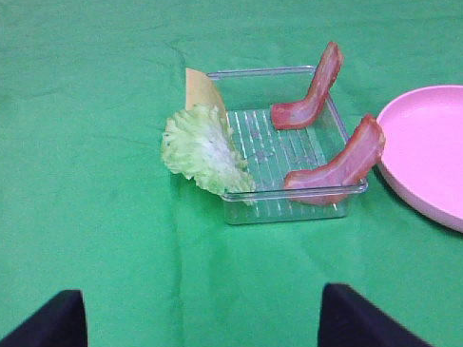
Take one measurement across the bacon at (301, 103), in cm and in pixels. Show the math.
Actual span ≈ 10.2 cm
Endpoints: (279, 129), (342, 58)
Apparent span = √((342 - 279)² + (129 - 58)²) = 95 px
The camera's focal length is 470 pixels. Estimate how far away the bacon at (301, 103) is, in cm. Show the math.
Distance from the camera = focal length × actual span / apparent span = 470 × 10.2 / 95 = 50.5 cm
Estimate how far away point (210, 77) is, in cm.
53.2
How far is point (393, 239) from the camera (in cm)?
43.9
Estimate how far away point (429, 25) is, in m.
0.694
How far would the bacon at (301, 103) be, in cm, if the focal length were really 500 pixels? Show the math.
Distance from the camera = focal length × actual span / apparent span = 500 × 10.2 / 95 = 53.7 cm
